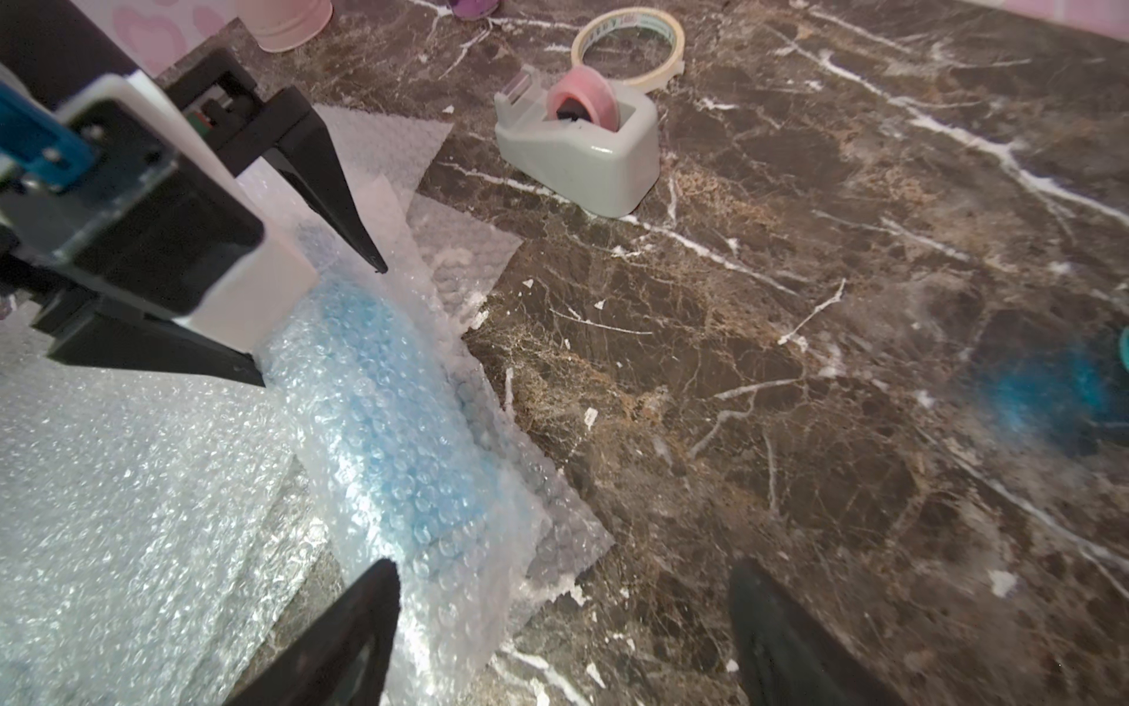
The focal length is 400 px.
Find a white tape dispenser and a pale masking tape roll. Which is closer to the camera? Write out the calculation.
White tape dispenser: pixel (578, 133), depth ≈ 23.8 cm
Pale masking tape roll: pixel (660, 25), depth ≈ 33.2 cm
Compare the depths: 23.8 < 33.2
Answer: white tape dispenser
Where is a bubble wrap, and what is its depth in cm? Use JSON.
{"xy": [150, 582], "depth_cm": 23.0}
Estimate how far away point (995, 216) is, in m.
0.228
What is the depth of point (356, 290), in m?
0.215
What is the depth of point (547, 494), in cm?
21.2
